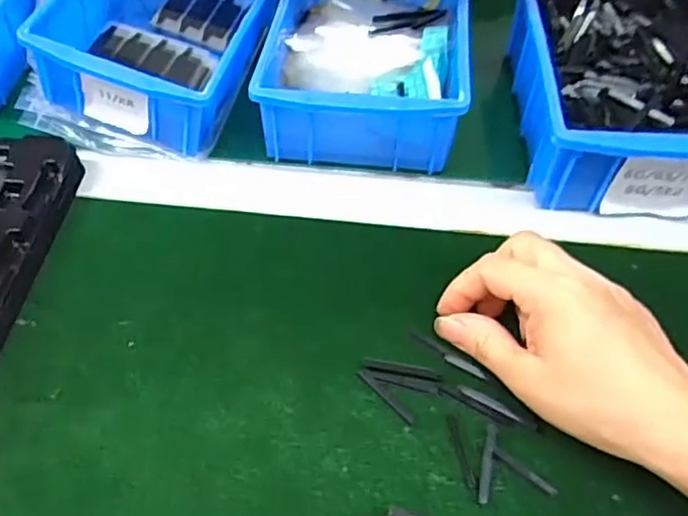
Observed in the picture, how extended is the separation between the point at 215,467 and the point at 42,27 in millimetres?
310

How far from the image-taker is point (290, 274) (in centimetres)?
36.7

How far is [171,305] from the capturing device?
353mm

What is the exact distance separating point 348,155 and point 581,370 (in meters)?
0.21

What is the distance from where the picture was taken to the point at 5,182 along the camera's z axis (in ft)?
1.24

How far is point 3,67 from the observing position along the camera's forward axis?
0.46 metres

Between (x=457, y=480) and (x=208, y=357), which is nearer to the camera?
(x=457, y=480)

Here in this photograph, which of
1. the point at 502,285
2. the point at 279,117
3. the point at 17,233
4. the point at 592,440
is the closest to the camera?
the point at 592,440

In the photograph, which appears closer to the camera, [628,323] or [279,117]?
[628,323]

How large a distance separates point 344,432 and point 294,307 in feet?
0.26

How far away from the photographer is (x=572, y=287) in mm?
295

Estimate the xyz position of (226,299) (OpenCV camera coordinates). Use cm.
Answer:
(-7.0, 2.5, 35.5)

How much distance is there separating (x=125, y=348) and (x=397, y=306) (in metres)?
0.16

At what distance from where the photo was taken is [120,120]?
0.41 metres

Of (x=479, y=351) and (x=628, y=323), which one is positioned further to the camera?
(x=479, y=351)

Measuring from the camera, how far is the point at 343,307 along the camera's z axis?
35.2 centimetres

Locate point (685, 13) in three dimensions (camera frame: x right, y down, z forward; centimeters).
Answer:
(22.6, -16.5, 45.3)

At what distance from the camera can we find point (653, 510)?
291 millimetres

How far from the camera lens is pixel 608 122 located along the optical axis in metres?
0.38

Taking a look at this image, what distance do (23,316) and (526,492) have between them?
29.0 cm

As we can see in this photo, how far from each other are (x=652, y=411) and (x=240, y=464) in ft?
0.60

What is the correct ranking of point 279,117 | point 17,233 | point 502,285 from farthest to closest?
point 279,117 → point 17,233 → point 502,285

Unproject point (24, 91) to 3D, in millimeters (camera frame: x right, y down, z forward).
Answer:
(-242, -126, 433)
